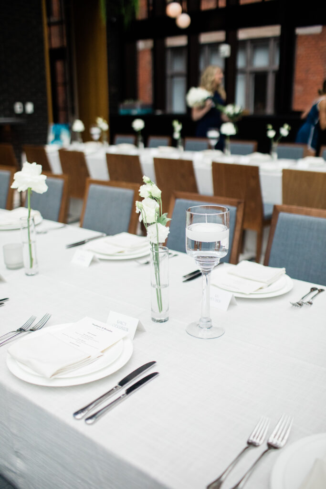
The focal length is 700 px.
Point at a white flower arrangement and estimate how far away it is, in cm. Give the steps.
Pixel: (29, 185)
Edge pixels: (29, 163), (31, 268)
Size in the image = sqrt((31 - 29)^2 + (268 - 163)^2) = 105 px
Physical size: about 28.8 cm
Distance = focal length * physical size / size in the image = 700 * 28.8 / 105 = 192.0 cm
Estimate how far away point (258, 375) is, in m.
1.426
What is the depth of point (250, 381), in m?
1.404
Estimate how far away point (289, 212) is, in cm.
227.8
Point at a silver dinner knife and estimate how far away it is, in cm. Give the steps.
Pixel: (114, 389)
Edge pixels: (75, 417), (155, 360)
Size in the image = sqrt((155 - 75)^2 + (417 - 360)^2) = 98 px
Physical size: about 19.3 cm
Distance = focal length * physical size / size in the image = 700 * 19.3 / 98 = 137.9 cm
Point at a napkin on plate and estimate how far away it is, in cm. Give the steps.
Pixel: (65, 346)
Edge pixels: (15, 359), (124, 332)
Size in the image = sqrt((124 - 15)^2 + (359 - 332)^2) = 112 px
Physical size: about 23.8 cm
Distance = focal length * physical size / size in the image = 700 * 23.8 / 112 = 148.8 cm
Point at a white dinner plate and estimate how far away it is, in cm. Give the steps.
Pixel: (77, 378)
Edge pixels: (14, 374), (128, 360)
Size in the image = sqrt((128 - 14)^2 + (374 - 360)^2) = 115 px
Physical size: about 23.3 cm
Distance = focal length * physical size / size in the image = 700 * 23.3 / 115 = 141.8 cm
